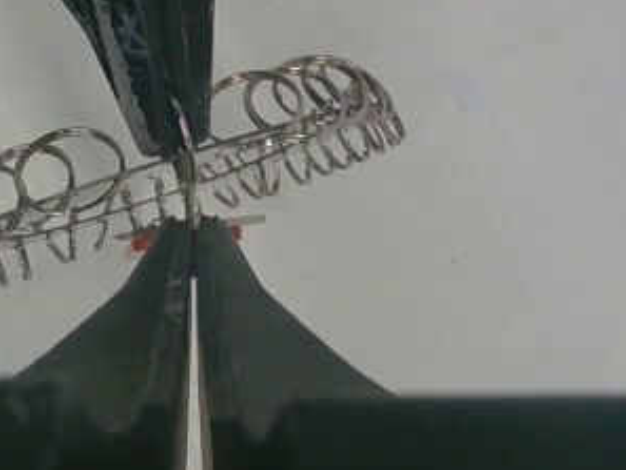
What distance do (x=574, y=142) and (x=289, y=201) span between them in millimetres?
157

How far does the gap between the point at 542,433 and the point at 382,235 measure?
0.383 m

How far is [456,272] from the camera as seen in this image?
428mm

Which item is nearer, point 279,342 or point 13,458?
point 13,458

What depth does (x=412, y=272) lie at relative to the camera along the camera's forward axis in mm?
421

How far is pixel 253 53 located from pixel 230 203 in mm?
84

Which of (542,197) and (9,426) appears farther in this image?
(542,197)

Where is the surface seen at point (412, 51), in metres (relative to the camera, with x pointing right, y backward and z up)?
(0.050, -0.425, 0.095)

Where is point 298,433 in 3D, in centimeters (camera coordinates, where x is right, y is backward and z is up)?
(-0.1, -3.5, -0.8)

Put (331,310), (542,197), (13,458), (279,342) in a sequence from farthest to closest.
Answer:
(542,197) → (331,310) → (279,342) → (13,458)

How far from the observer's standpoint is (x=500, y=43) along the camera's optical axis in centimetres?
43.9

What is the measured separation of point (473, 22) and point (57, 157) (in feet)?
0.739

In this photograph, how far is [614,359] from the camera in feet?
1.478

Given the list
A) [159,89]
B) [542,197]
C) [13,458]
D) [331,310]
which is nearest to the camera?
[13,458]

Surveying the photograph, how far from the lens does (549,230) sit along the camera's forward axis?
443mm

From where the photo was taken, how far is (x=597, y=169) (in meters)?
0.452

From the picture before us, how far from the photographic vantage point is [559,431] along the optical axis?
35 millimetres

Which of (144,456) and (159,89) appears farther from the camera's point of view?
(159,89)

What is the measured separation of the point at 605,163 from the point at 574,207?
31 millimetres

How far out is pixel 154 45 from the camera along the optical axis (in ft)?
0.456

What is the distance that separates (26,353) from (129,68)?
26.2 cm

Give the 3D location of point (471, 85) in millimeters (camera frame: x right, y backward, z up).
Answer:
(81, -434, 78)

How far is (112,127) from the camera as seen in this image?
1.250 feet
